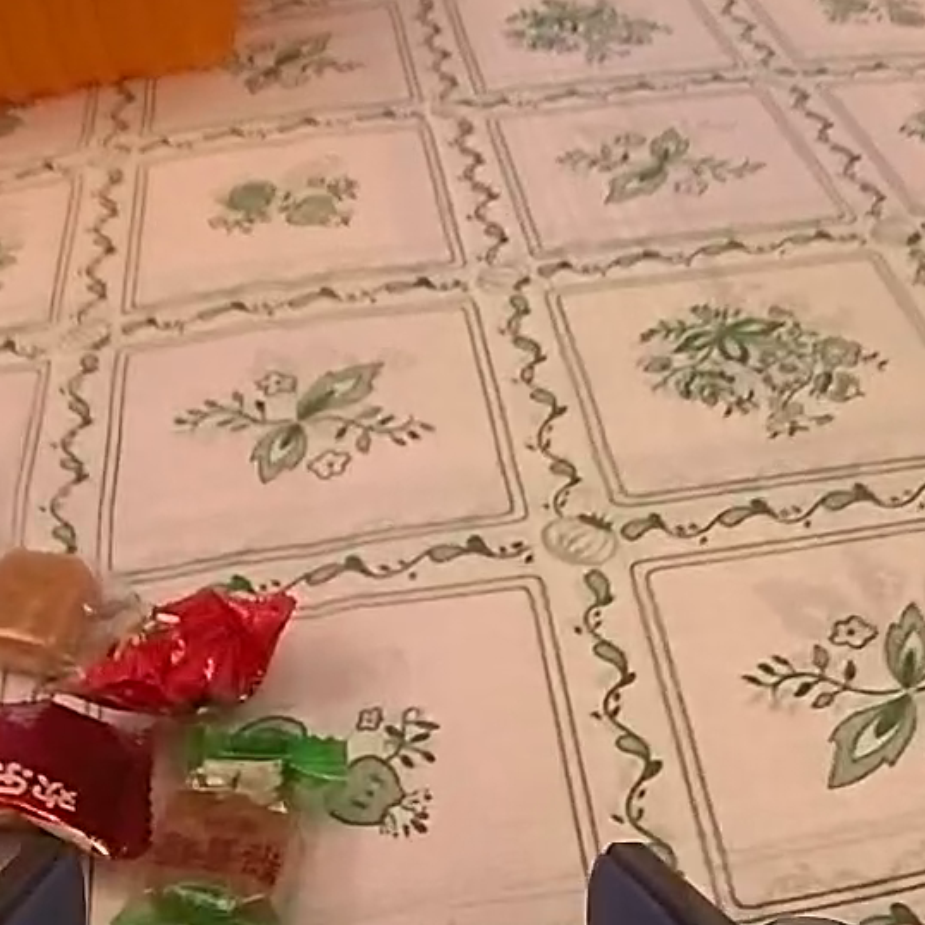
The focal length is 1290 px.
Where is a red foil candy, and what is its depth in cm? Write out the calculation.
Location: (193, 645)
Endpoints: (69, 685), (284, 629)
Span in pixels = √((284 - 69)² + (685 - 629)²) = 222 px
True span ≈ 3.8 cm
Depth = focal length × true span / span in pixels = 1290 × 3.8 / 222 = 22.1 cm
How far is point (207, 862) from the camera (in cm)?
19.3
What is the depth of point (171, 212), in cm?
34.4
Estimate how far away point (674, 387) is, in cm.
27.0
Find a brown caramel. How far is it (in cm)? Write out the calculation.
Location: (30, 602)
Endpoints: (5, 675), (66, 552)
Span in pixels = √((66 - 5)² + (675 - 552)²) = 137 px
True span ≈ 2.6 cm
Depth = focal length × true span / span in pixels = 1290 × 2.6 / 137 = 24.5 cm
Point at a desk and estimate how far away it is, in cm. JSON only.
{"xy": [769, 95], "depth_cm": 35.1}
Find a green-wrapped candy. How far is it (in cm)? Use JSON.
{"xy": [227, 851], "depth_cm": 19.4}
